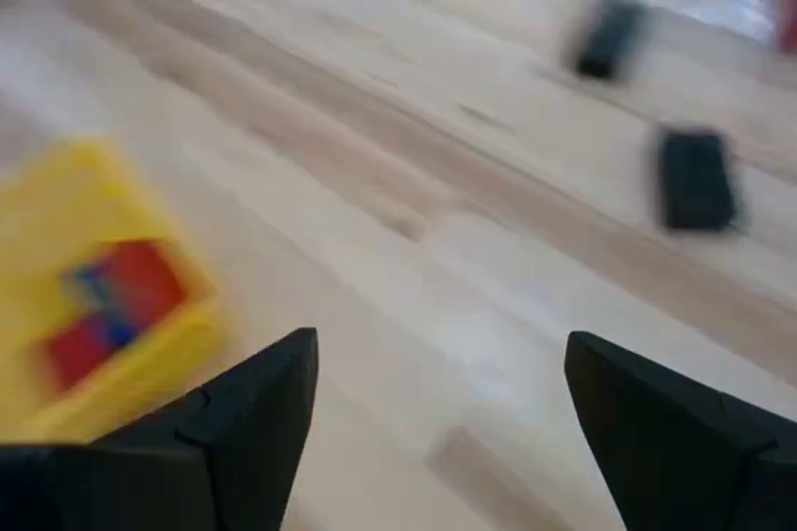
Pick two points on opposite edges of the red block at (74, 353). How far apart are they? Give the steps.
Physical size ≈ 3.2 cm
Opposite edges: (54, 367), (105, 333)
Size in pixels = √((105 − 54)² + (367 − 333)²) = 61 px
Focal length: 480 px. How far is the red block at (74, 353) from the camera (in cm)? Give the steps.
Distance from the camera = focal length × physical size ÷ size in pixels = 480 × 3.2 ÷ 61 = 25.2 cm
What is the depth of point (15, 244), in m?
0.28
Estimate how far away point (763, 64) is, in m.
0.31
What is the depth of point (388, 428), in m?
0.23
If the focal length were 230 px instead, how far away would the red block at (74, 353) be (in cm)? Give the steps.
Distance from the camera = focal length × physical size ÷ size in pixels = 230 × 3.2 ÷ 61 = 12.1 cm
